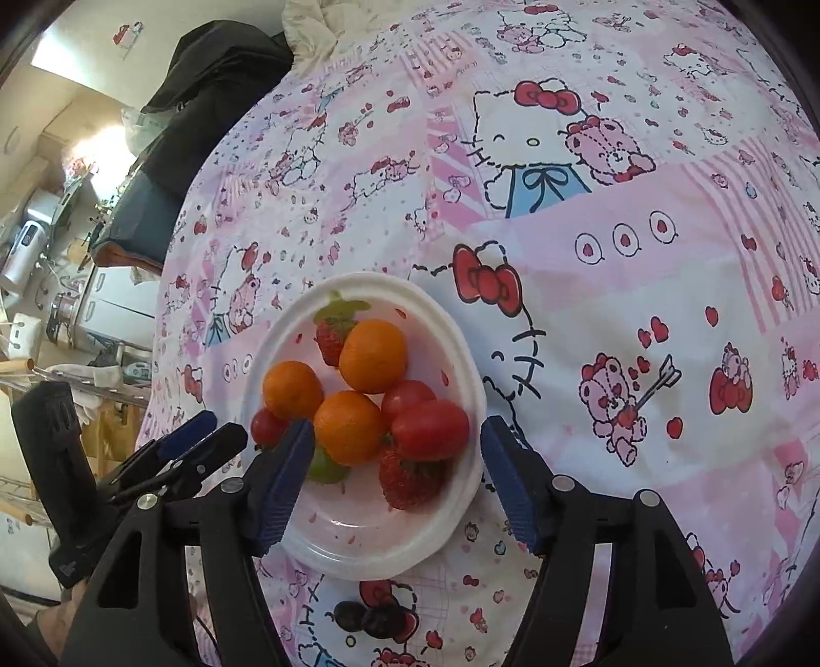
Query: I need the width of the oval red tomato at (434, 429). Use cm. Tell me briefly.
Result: Around 3.4 cm across.
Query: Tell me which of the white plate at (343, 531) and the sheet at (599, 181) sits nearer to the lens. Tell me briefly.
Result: The sheet, I think.
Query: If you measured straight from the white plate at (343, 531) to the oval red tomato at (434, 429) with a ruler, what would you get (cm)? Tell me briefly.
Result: It comes to 11.1 cm.
